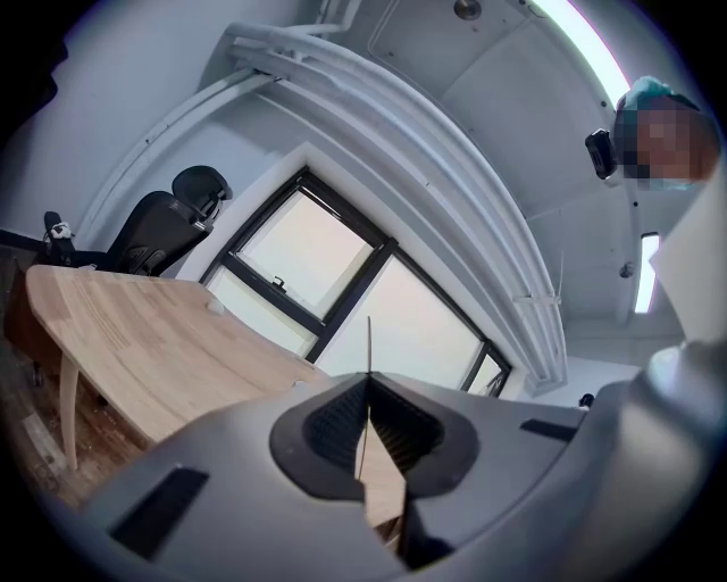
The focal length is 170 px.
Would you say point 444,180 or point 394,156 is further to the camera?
point 394,156

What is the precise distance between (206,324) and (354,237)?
1.087 meters

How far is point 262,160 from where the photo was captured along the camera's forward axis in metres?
0.757

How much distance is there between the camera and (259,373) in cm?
44.5

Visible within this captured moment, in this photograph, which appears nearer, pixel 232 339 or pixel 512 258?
pixel 232 339

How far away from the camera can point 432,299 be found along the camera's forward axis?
1.506 meters

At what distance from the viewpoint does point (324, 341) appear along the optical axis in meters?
1.094

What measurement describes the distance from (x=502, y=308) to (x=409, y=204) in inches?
52.20

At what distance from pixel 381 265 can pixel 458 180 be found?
2.449 ft

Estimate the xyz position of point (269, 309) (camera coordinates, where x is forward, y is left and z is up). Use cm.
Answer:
(105.4, 62.4, -12.6)

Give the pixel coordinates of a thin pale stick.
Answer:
(369, 351)

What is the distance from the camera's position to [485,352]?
1.641 m

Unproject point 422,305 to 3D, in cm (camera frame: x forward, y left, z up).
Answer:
(146.6, -51.7, -12.8)

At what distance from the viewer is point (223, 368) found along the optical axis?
339mm

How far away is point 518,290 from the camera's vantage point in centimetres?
109.3

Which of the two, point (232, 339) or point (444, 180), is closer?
point (232, 339)

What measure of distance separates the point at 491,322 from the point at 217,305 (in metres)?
1.948

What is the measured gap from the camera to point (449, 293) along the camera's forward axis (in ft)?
4.775
